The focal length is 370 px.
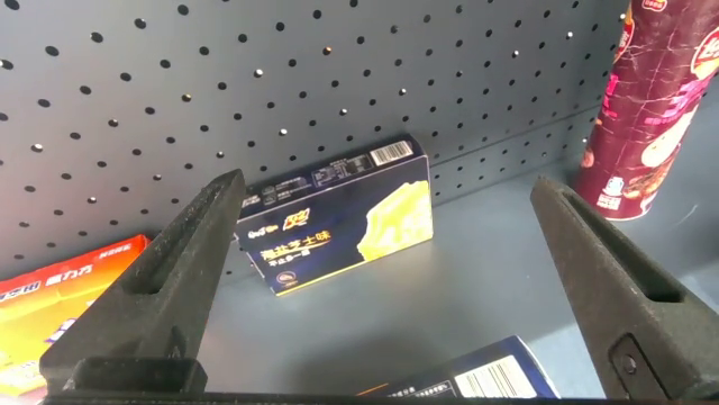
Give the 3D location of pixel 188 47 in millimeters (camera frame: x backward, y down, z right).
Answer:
(-246, -107, -116)

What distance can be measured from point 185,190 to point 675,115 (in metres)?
0.38

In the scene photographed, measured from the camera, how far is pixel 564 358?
289 millimetres

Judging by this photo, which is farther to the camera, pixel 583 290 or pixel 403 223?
pixel 403 223

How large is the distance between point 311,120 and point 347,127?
3.3cm

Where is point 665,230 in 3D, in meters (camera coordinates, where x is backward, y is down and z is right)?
(-0.344, 0.022, 0.289)

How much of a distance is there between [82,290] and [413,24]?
1.069ft

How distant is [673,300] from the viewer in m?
0.08

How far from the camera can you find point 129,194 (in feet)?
0.97

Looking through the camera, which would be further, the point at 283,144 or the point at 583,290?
the point at 283,144

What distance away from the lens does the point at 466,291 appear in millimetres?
343

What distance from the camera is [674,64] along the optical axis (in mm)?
239

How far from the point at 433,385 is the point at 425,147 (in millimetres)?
235

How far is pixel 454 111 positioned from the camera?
0.34 metres

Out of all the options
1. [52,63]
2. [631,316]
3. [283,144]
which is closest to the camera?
[631,316]

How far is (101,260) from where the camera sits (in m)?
0.29

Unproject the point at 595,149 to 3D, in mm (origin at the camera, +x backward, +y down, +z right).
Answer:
(-311, -49, 201)

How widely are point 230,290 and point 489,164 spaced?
30.0cm

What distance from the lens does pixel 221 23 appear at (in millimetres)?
244

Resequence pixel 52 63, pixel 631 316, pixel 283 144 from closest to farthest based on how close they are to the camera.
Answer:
pixel 631 316
pixel 52 63
pixel 283 144

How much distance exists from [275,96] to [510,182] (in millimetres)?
266

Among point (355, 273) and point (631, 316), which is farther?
point (355, 273)

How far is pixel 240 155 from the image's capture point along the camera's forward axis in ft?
1.01
